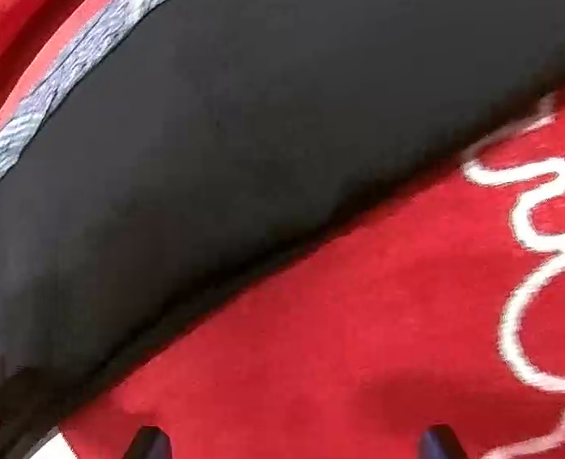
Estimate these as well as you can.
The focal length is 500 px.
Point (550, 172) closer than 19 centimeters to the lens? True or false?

true

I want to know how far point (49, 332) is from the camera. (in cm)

Somewhere near 22.1 centimeters.

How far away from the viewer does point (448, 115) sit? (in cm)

The camera is 14.2 centimeters from point (448, 115).

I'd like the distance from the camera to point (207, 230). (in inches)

About 7.1 inches from the camera.

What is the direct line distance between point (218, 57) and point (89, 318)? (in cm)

Approximately 12.1 centimeters.

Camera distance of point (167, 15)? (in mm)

About 198 millimeters.

